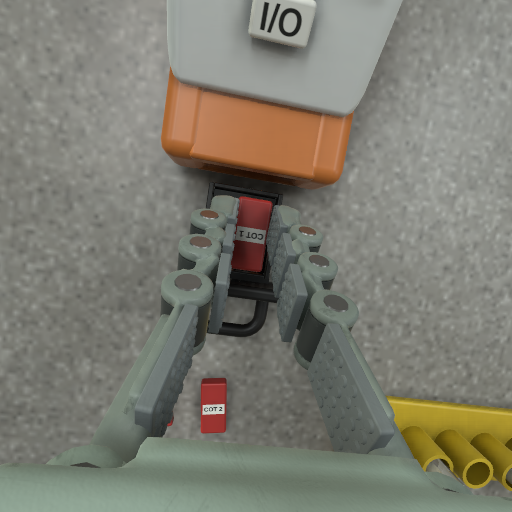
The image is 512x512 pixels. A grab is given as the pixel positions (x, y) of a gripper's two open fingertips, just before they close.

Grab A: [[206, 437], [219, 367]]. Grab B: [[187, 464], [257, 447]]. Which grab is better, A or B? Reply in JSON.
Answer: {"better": "A", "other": "misses"}

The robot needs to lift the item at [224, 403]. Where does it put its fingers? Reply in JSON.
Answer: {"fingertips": [[186, 403], [242, 402]]}

